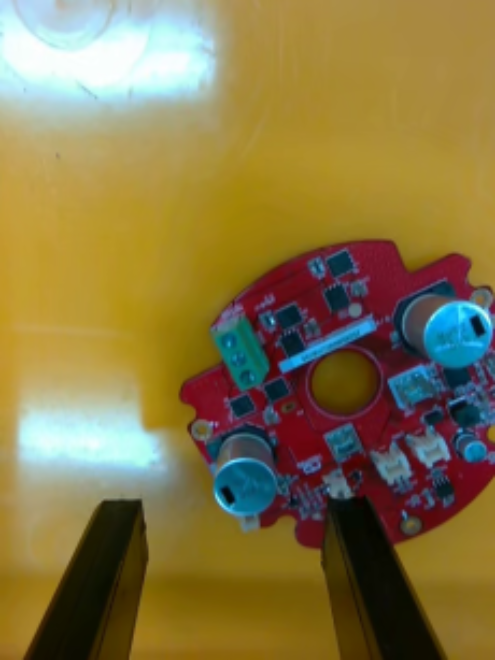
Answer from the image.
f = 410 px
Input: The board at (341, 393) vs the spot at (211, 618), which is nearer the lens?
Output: the board at (341, 393)
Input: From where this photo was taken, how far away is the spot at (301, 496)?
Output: roughly 11.9 centimetres
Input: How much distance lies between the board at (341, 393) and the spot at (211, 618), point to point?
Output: roughly 10.5 centimetres
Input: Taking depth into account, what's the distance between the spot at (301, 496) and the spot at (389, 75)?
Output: roughly 11.4 centimetres
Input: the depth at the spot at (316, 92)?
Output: roughly 9.5 centimetres
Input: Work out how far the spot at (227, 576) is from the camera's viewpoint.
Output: roughly 14.5 centimetres
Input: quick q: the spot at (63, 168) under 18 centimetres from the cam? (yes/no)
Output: yes
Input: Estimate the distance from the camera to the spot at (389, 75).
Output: roughly 9.5 centimetres
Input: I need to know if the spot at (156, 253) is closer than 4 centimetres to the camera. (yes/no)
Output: no
